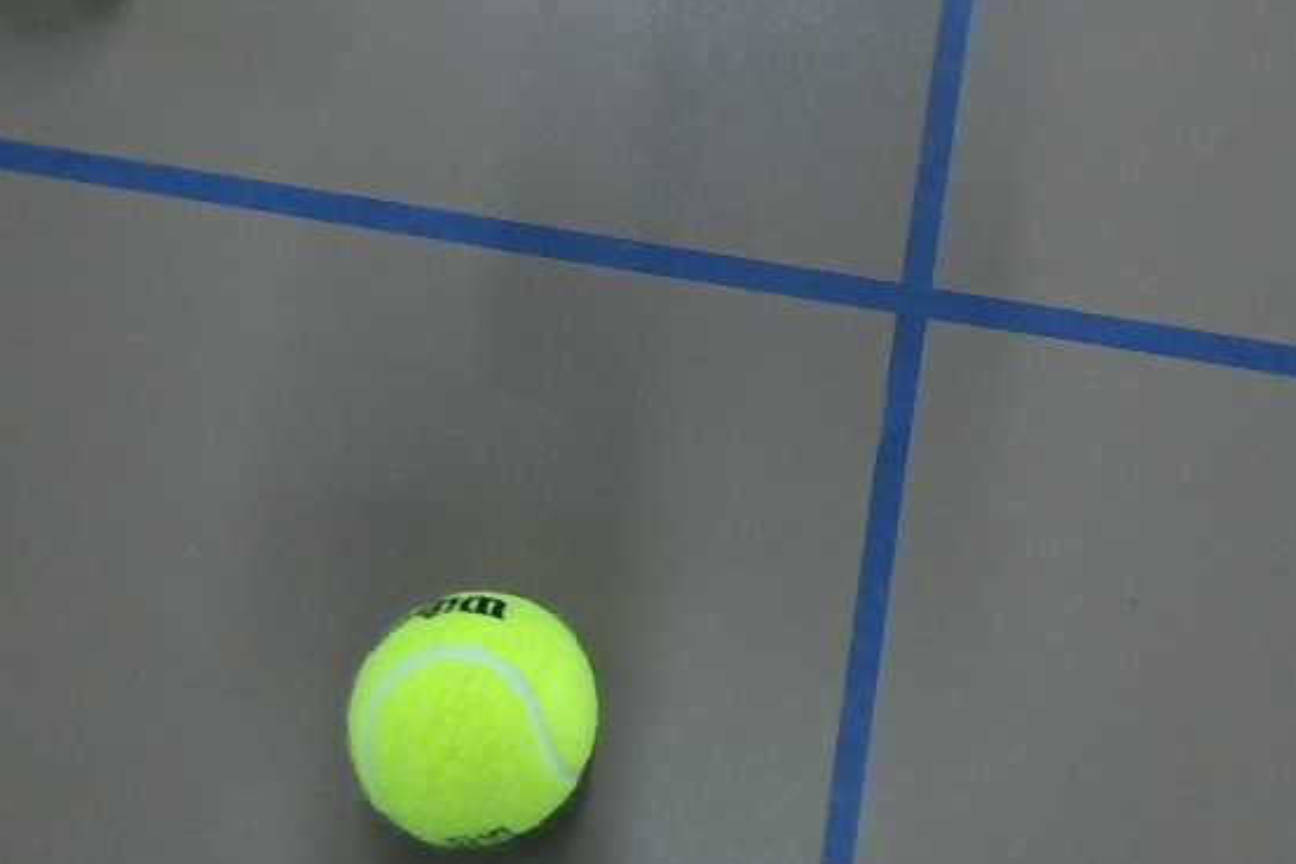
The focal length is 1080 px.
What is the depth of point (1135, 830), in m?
0.340
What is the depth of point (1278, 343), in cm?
35.3
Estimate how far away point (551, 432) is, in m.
0.352
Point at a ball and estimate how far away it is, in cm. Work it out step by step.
Pixel: (474, 701)
Edge pixels: (472, 593), (472, 846)
Size in the image = 846 - 593 = 253 px
True size ≈ 6.6 cm
Depth = focal length * true size / size in the image = 1080 * 6.6 / 253 = 28.2 cm
